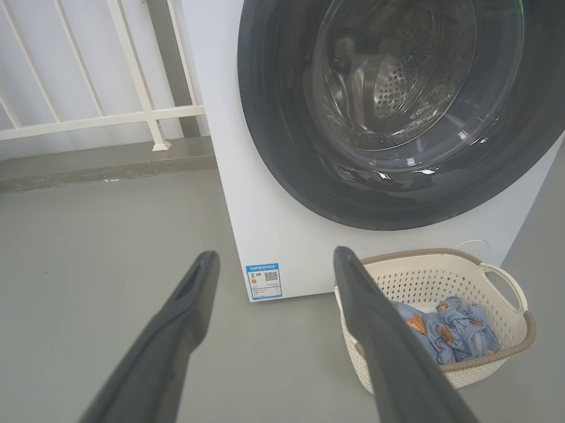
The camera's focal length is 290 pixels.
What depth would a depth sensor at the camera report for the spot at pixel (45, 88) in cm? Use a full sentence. The z-distance from the camera to the spot at pixel (45, 88) is 101.2 cm.
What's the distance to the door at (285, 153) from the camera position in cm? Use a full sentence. The range from the camera to the door at (285, 153) is 39.5 cm.
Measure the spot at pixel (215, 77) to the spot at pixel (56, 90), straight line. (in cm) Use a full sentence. The 3D distance between the spot at pixel (215, 77) and the spot at pixel (56, 90) comes to 103.4 cm.
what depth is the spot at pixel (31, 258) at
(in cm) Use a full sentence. From the lens, the spot at pixel (31, 258) is about 80.7 cm away.
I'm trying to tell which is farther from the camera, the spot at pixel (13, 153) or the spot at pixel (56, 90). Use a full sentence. When the spot at pixel (13, 153) and the spot at pixel (56, 90) are compared by camera distance, the farther is the spot at pixel (13, 153).
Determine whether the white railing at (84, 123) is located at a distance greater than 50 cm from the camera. Yep
